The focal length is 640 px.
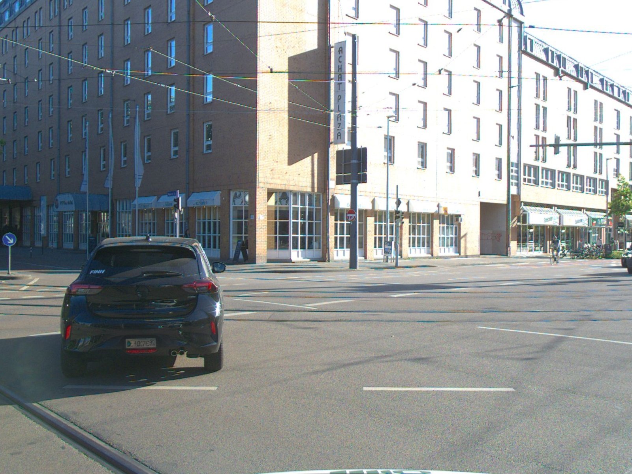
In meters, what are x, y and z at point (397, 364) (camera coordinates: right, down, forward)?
(0.98, 1.45, 7.59)

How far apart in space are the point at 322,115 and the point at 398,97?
7.73 meters

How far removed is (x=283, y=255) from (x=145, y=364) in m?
28.2

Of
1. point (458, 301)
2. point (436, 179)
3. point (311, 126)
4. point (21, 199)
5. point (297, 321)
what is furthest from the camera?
point (21, 199)

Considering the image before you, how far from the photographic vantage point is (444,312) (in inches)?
494

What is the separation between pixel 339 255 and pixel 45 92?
37166mm

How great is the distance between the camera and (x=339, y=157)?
34.8 meters

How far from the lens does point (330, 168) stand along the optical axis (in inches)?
1489

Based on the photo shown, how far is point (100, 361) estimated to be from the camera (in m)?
6.22

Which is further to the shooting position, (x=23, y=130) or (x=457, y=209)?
(x=23, y=130)

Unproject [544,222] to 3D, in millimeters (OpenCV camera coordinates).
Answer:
(21564, -1302, 59219)

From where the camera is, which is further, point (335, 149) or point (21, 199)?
point (21, 199)

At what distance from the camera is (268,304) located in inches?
552

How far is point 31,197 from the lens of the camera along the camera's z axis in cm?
6301

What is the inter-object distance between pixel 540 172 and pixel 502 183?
7.96 metres

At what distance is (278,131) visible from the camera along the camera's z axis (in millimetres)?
34902

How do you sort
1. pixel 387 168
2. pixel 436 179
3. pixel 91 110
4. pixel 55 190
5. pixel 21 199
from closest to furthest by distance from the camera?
pixel 387 168
pixel 436 179
pixel 91 110
pixel 55 190
pixel 21 199

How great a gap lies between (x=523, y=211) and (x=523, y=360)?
5355 cm

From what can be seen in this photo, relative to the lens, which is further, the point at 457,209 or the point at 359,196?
the point at 457,209

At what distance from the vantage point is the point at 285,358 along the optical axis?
26.2 feet

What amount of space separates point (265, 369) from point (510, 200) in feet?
172

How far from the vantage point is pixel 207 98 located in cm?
3822

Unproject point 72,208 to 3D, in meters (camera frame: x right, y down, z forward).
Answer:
(-17.48, -1.94, 46.80)
